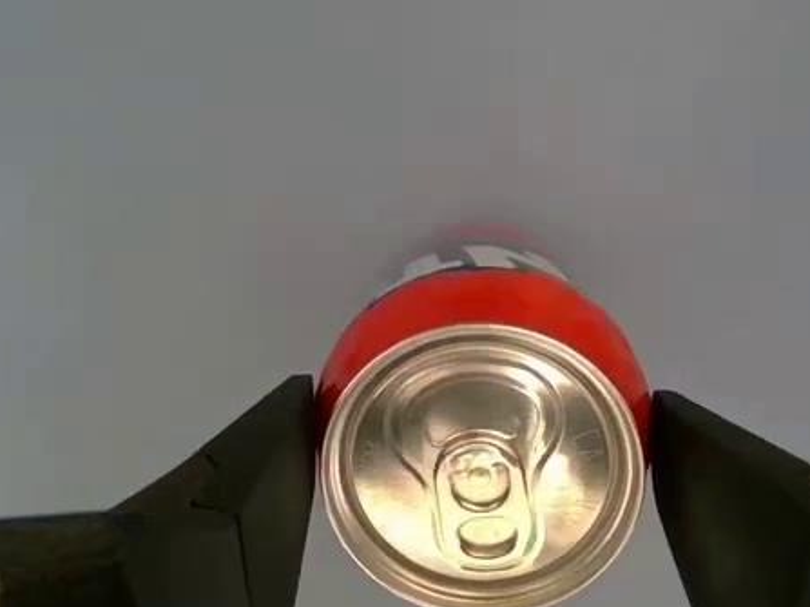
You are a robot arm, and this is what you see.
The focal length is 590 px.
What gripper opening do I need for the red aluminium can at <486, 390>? 5.8 centimetres
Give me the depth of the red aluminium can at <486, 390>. 9.2 centimetres
